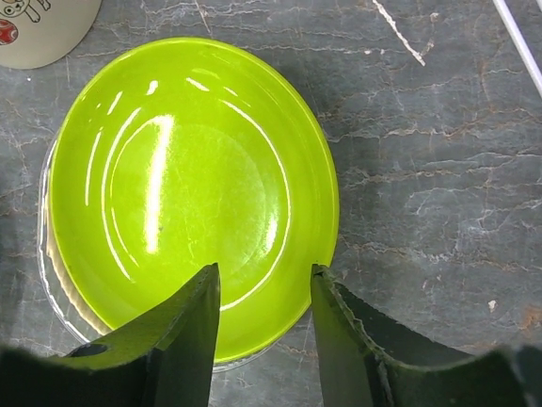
Q1. Which side of the fingers is the mug on, and how far over?
[1] left 122 mm
[2] right 122 mm
A1. [1]

Q2. I need to center on the lime-green plate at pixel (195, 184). Shift left or right?
[1] right
[2] left
A2. [2]

Q3. How far must I push the gripper forward so the fingertips line up with the lime-green plate?
[1] 65 mm
[2] 150 mm
[3] 98 mm
A3. [1]

Q4. Tell me whether the jaws would still fall short of the mug once pushed 200 mm along their axis.
[1] No
[2] Yes
A4. [1]

